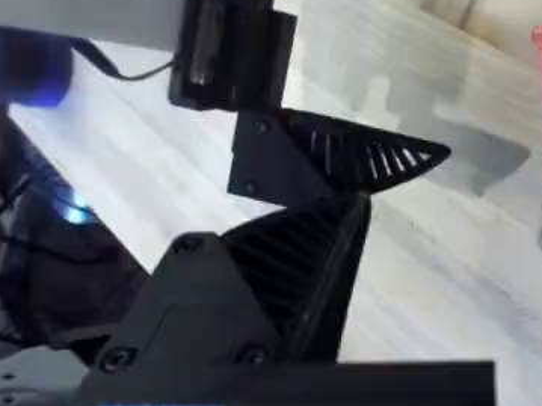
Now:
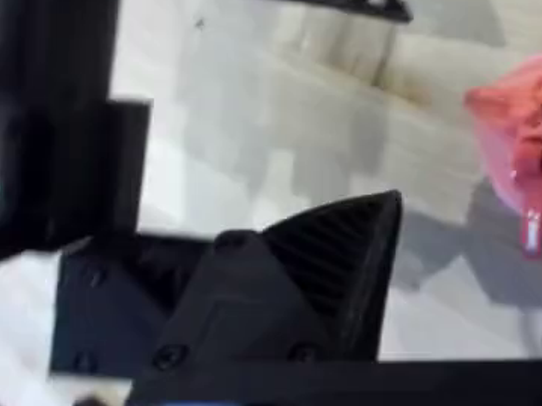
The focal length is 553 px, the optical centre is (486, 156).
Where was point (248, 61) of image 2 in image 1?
[359, 3]
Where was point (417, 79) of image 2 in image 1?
[496, 24]
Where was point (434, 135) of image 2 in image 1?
[505, 71]
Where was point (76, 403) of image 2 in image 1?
hidden
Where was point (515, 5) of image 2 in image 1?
out of view
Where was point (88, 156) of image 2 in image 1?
[261, 49]
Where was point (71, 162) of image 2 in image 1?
[252, 51]
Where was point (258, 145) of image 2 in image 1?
[362, 73]
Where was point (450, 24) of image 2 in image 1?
out of view
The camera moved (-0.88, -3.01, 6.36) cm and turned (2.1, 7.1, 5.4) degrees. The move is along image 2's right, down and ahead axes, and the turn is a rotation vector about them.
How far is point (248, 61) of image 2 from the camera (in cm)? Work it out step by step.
In image 1: (359, 3)
Lens distortion: small
Without the rotation = (359, 3) rotated by (-2.1, -7.1, -5.4) degrees = (272, 35)
Disparity in y = 35 − 61 = -26 px
Pixels from centre = 35 − 156 = -121 px
Depth = (focal length × move down − pixels from centre × move ahead) / disparity = (553 × (-3.01) − (-121) × 6.36) / (-26) = (-1664.53 − (-769.56)) / (-26) = -894.97 / (-26) = 34.4 cm
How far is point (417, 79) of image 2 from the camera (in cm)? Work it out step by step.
In image 1: (496, 24)
Lens distortion: small
Without the rotation = (496, 24) rotated by (-2.1, -7.1, -5.4) degrees = (416, 47)
Disparity in y = 47 − 79 = -32 px
Pixels from centre = 47 − 156 = -109 px
Depth = (focal length × move down − pixels from centre × move ahead) / disparity = (553 × (-3.01) − (-109) × 6.36) / (-32) = (-1664.53 − (-693.24)) / (-32) = -971.29 / (-32) = 30.4 cm
